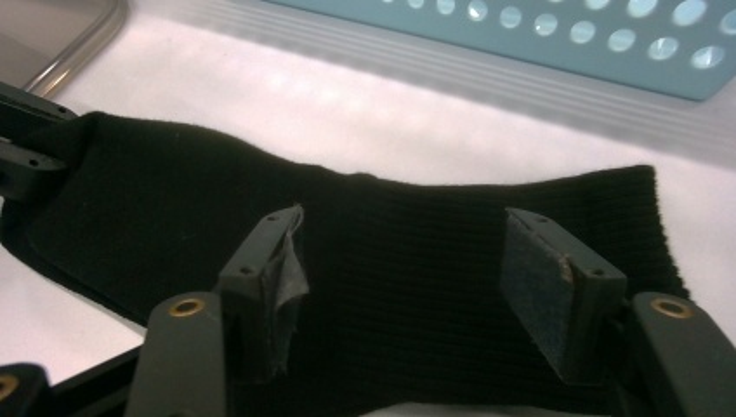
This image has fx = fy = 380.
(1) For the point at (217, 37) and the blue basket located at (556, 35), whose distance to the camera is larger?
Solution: point at (217, 37)
